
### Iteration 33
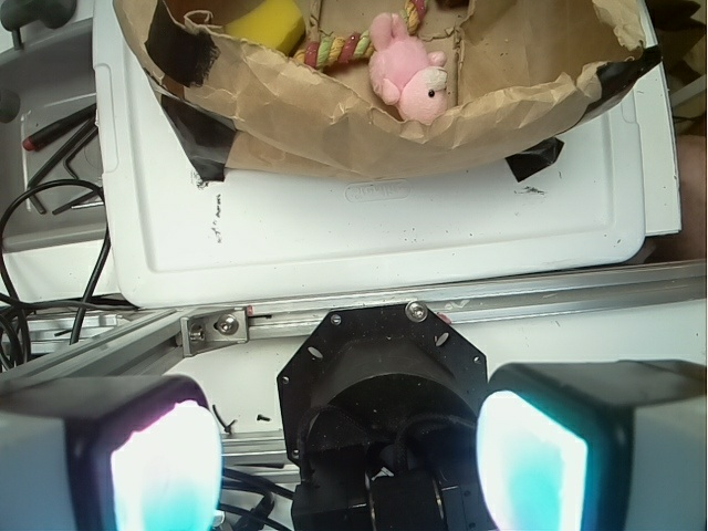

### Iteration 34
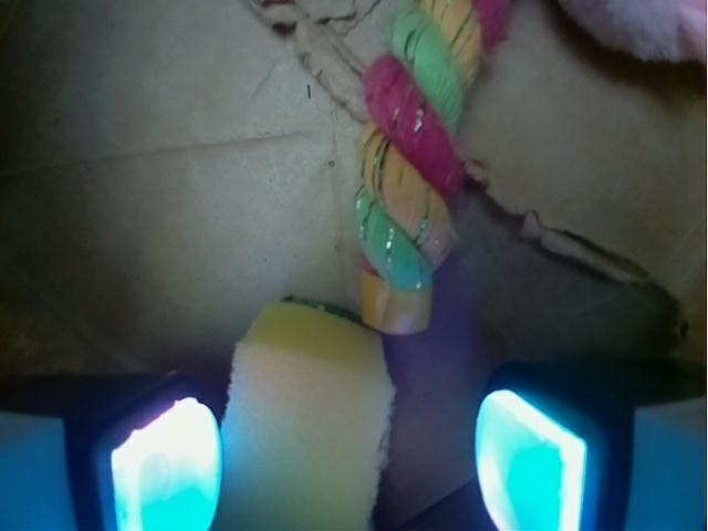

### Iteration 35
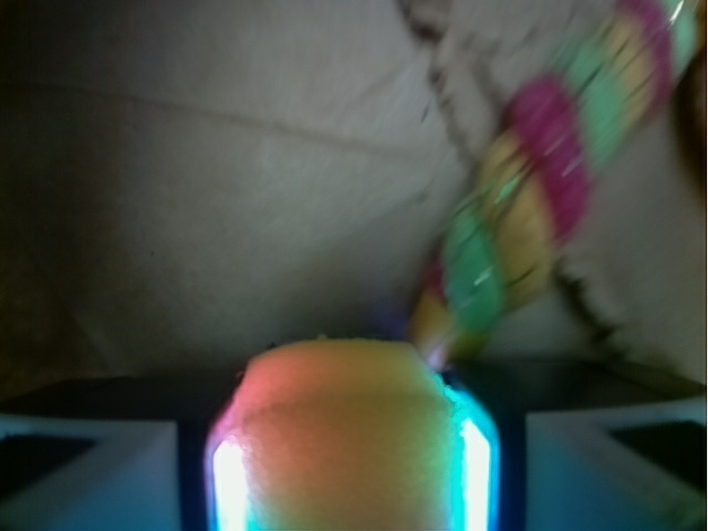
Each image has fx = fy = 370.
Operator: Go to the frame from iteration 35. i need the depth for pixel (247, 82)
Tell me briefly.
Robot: Pixel (247, 82) sits about 2.5 inches away.
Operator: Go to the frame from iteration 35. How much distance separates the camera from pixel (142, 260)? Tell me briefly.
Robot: It's about 2.9 inches away.
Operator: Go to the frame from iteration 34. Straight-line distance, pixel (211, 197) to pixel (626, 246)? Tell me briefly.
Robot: Just about 3.7 inches.
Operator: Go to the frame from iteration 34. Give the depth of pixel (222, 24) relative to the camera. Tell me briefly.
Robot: 3.0 inches or so.
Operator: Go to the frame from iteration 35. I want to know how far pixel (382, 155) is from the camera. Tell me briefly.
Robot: Looks like 2.7 inches.
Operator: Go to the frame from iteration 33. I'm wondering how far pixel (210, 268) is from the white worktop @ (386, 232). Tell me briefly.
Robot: Around 5.3 inches, point to point.
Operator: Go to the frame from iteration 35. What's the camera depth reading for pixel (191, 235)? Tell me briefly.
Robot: I'd say 2.8 inches.
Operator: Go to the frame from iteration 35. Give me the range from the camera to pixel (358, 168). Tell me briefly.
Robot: The depth is 2.7 inches.
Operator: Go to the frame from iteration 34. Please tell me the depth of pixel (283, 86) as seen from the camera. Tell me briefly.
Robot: 3.1 inches or so.
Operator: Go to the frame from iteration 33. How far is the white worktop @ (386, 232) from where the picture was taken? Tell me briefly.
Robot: 10.7 inches or so.
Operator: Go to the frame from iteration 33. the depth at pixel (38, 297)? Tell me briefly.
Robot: Estimated at 11.6 inches.
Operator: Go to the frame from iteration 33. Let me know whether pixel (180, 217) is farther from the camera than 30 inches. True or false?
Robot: False.
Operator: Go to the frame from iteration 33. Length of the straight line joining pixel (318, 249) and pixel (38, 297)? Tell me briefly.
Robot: Estimated: 9.7 inches.
